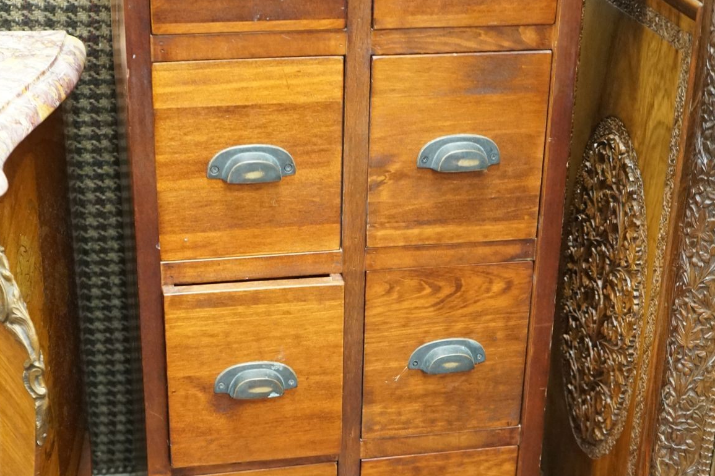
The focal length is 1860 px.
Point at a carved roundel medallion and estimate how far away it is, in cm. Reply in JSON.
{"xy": [603, 289], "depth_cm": 198.4}
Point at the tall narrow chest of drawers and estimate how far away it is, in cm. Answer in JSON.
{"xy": [344, 252], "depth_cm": 182.9}
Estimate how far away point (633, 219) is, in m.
1.897
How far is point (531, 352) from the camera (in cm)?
192.2
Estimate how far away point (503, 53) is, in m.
1.781
